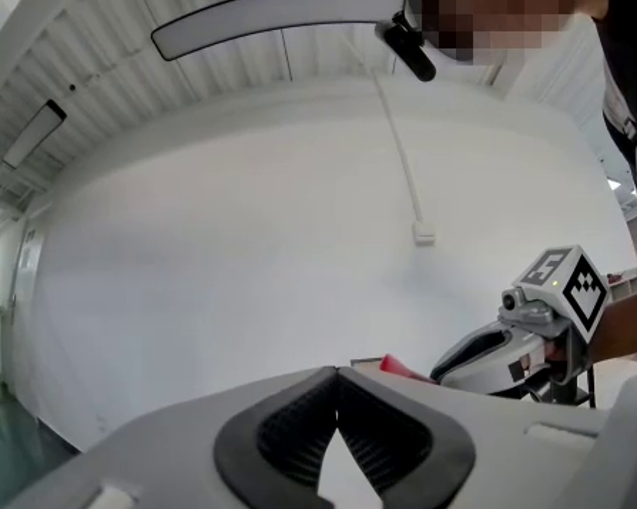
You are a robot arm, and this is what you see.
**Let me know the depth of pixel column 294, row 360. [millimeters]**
800 mm.

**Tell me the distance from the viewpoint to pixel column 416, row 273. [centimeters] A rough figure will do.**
86 cm.

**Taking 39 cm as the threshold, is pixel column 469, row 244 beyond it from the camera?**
Yes

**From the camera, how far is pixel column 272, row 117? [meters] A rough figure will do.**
I'd estimate 1.27 m.

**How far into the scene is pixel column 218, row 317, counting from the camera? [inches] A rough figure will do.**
Somewhere near 35 in.

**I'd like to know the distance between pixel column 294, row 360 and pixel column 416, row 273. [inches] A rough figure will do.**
It comes to 25 in.

